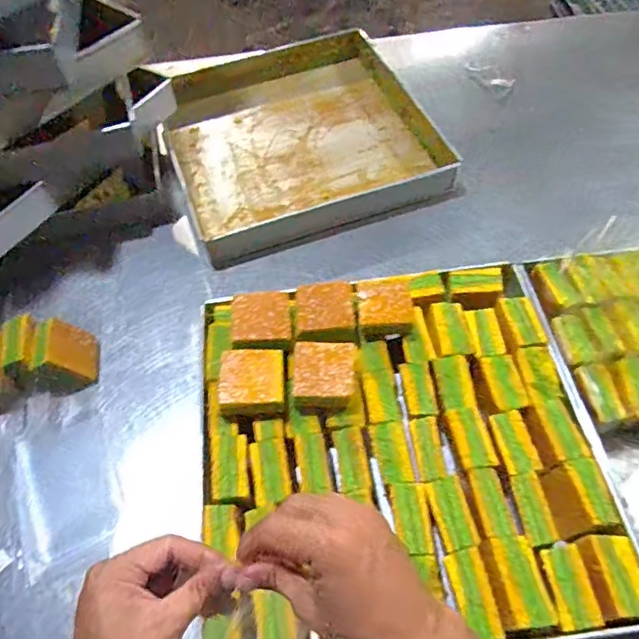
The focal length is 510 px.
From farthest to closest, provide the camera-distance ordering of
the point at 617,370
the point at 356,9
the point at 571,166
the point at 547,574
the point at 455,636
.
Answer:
1. the point at 356,9
2. the point at 571,166
3. the point at 617,370
4. the point at 547,574
5. the point at 455,636

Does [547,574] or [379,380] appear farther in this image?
[379,380]

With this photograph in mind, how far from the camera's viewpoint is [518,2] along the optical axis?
145.8 cm

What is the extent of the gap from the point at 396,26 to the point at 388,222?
1.014 metres

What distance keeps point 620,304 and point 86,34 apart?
83.7 centimetres

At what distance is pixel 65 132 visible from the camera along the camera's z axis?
78.0 cm

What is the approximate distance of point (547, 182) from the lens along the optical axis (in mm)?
867

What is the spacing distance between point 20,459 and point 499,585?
0.582 meters

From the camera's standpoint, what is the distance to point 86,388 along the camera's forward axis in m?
0.706

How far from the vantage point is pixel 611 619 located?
0.481 meters

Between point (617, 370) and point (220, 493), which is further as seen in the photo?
point (617, 370)

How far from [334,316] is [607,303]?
1.163 ft

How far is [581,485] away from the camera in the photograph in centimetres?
54.3

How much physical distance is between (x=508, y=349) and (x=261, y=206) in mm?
477

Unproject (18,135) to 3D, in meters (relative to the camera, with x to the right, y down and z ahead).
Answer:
(-0.423, -0.259, 0.711)

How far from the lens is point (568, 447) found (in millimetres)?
568

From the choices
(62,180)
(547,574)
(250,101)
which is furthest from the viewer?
(250,101)

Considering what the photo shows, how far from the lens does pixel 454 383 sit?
2.023 ft

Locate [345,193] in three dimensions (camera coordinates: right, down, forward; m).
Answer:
(0.046, -0.224, 0.900)

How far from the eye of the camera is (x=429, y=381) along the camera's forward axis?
0.618m

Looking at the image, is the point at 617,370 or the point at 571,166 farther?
the point at 571,166

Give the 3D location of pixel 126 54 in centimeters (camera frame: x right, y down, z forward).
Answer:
(-30.9, -42.6, 81.2)

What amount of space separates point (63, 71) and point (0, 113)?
0.363 feet
